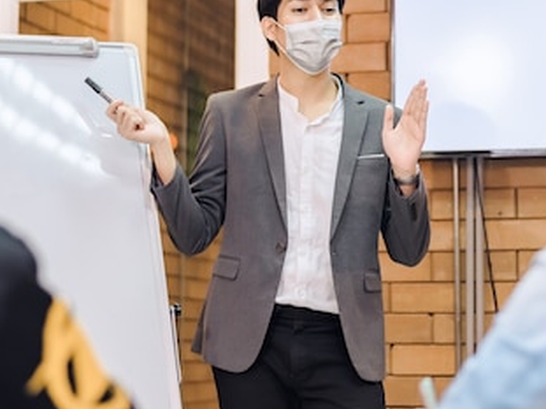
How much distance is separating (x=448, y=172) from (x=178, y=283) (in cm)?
104

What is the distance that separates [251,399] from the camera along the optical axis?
284 centimetres

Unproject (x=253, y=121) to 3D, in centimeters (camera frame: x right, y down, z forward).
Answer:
(-4, -19, 304)

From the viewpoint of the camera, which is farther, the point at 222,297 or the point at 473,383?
the point at 222,297

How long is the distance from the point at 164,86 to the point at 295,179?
174cm

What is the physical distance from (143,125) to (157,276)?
32 cm

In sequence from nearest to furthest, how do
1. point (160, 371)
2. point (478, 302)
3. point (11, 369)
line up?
point (11, 369), point (160, 371), point (478, 302)

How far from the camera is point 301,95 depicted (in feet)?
10.2

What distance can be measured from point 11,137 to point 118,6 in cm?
196

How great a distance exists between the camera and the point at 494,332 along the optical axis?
4.21 ft

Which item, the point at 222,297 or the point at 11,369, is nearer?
the point at 11,369

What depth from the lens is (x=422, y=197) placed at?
292cm

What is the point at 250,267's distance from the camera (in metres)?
2.89

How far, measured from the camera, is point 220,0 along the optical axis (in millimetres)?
4529

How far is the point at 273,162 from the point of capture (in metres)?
2.98

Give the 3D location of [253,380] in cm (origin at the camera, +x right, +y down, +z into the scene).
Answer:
(-4, 38, 284)

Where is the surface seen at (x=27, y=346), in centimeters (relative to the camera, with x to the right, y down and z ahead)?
(-21, 12, 115)

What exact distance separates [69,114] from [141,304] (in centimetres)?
45

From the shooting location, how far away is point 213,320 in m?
2.90

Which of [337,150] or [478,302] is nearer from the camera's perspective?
[337,150]

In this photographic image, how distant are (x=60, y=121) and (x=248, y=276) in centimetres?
53

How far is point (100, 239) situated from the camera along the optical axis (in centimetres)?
278

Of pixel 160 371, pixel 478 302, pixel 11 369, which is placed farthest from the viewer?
pixel 478 302
